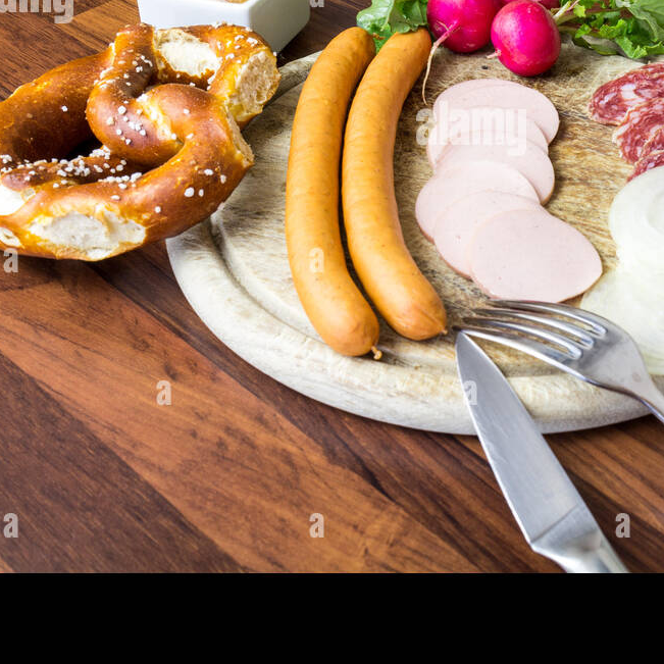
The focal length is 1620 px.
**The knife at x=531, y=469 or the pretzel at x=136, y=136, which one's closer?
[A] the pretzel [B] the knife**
B

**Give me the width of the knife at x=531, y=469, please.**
2.3 cm

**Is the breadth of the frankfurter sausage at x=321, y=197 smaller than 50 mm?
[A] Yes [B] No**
A

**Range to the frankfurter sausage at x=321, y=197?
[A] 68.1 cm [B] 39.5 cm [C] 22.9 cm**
A

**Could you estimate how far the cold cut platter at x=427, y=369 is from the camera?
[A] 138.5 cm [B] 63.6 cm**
B

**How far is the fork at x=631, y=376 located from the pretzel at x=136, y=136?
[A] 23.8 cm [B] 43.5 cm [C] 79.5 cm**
A

